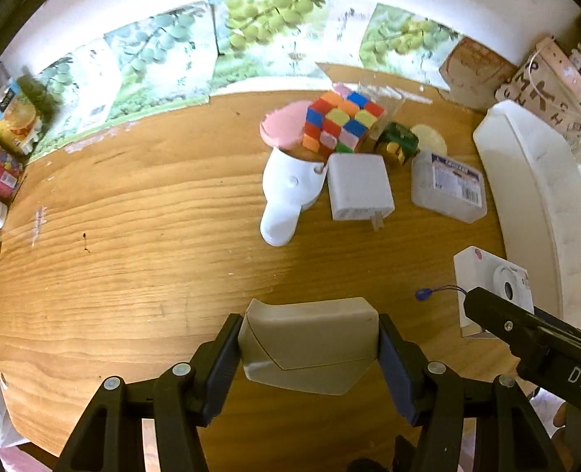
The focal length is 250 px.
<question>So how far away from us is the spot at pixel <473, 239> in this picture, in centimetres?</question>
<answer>Approximately 24.1 centimetres</answer>
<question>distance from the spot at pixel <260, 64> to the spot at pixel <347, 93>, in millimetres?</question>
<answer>Approximately 155 millimetres</answer>
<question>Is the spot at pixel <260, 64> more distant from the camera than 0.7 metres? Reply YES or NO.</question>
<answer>NO</answer>
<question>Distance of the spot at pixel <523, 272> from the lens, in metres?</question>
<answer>Approximately 0.126 metres</answer>
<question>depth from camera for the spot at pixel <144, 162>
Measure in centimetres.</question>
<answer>Approximately 23.8 centimetres</answer>
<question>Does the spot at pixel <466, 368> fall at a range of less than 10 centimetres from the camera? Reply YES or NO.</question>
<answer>NO</answer>
